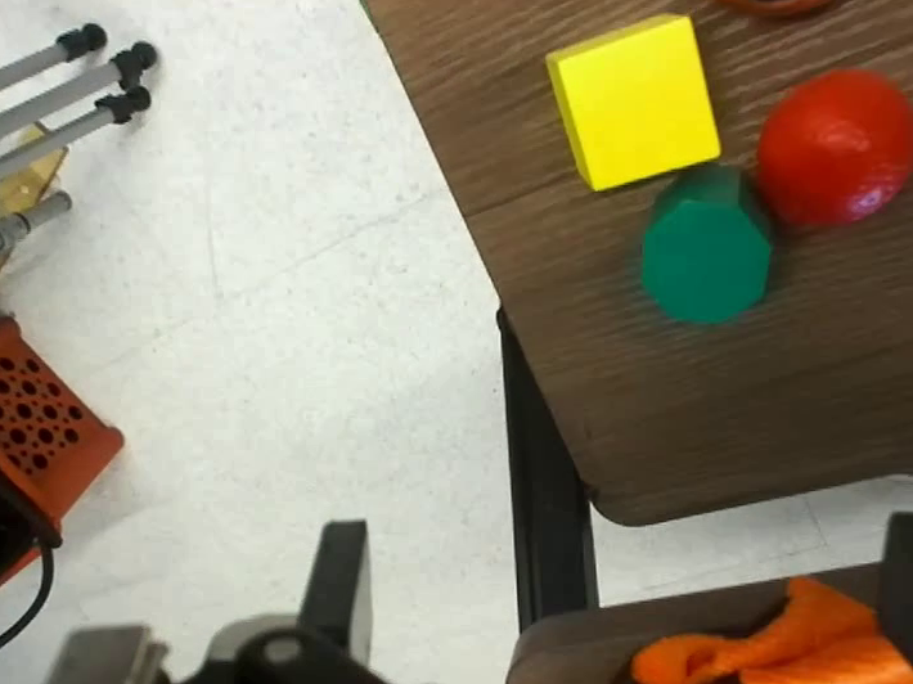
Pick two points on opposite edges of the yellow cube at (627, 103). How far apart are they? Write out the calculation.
Real size ~ 4.2 cm
Opposite edges: (564, 121), (705, 82)
Size in the image = sqrt((705 - 564)**2 + (121 - 82)**2) = 146 px
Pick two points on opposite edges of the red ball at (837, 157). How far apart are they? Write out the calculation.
Real size ~ 4.2 cm
Opposite edges: (837, 71), (837, 224)
Size in the image = 224 - 71 = 153 px
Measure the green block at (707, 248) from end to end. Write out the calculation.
Real size ~ 5.2 cm
Opposite edges: (695, 323), (721, 164)
Size in the image = sqrt((721 - 695)**2 + (323 - 164)**2) = 161 px
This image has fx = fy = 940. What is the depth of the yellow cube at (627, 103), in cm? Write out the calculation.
Distance from the camera = focal length * real size / size in the image = 940 * 4.2 / 146 = 27.0 cm
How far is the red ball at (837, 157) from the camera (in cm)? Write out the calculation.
Distance from the camera = focal length * real size / size in the image = 940 * 4.2 / 153 = 25.8 cm
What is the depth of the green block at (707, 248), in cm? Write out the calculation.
Distance from the camera = focal length * real size / size in the image = 940 * 5.2 / 161 = 30.4 cm
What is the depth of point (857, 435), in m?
0.34
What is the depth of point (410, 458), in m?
1.26
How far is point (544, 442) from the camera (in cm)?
36.7
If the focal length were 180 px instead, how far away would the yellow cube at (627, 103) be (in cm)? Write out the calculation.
Distance from the camera = focal length * real size / size in the image = 180 * 4.2 / 146 = 5.2 cm
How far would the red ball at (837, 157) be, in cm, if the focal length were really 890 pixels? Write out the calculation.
Distance from the camera = focal length * real size / size in the image = 890 * 4.2 / 153 = 24.4 cm
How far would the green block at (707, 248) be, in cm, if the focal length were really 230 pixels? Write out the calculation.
Distance from the camera = focal length * real size / size in the image = 230 * 5.2 / 161 = 7.4 cm
